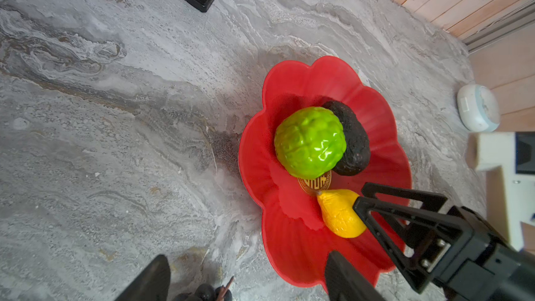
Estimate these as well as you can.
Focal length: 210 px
In the direction the gripper is pointing, how far off is the green fruit at x=309, y=138? I need it in millimetres. A rough figure will do.
125
lateral offset of the green fruit at x=309, y=138 from the gripper fingers? I need it in millimetres. A rough figure will do.
64 right
Please estimate the fingertips' distance from the fruit bowl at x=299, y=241. I need it in millimetres. A rough figure will do.
151
How far am I from the dark avocado at x=354, y=161, measured at the fingertips? I need it in millimetres. A rough figure will do.
197
